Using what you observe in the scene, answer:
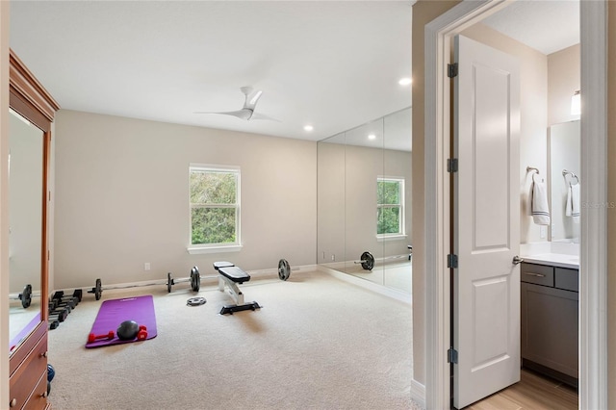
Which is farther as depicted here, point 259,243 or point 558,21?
point 259,243

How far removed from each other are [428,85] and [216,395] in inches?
97.6

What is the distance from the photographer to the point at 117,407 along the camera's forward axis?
2023 millimetres

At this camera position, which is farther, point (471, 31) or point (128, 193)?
point (128, 193)

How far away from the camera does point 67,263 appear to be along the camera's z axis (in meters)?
4.52

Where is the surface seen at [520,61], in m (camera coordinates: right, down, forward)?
(1.62, -1.10, 2.40)

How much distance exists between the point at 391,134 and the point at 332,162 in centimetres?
154

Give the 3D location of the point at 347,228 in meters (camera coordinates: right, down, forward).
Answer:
(0.72, 0.43, 5.68)

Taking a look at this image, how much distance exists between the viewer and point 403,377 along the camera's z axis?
236 cm

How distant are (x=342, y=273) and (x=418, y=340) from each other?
3682mm

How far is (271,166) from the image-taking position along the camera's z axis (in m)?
6.05

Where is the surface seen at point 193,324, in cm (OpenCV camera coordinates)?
(-125, 131, 345)

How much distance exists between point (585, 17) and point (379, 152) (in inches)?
147

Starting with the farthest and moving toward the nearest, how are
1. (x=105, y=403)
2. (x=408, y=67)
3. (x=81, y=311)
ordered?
(x=81, y=311)
(x=408, y=67)
(x=105, y=403)

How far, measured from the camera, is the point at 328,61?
9.93 ft

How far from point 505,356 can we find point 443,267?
0.88 metres

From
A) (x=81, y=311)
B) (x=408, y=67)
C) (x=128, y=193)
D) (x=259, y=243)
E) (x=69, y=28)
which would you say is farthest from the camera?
(x=259, y=243)

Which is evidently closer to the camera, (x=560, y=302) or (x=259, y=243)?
(x=560, y=302)

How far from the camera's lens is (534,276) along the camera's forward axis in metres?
2.42

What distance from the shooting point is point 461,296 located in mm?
1954

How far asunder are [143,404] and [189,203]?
3.65 m

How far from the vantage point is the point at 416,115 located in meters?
2.10

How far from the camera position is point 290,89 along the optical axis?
373 cm
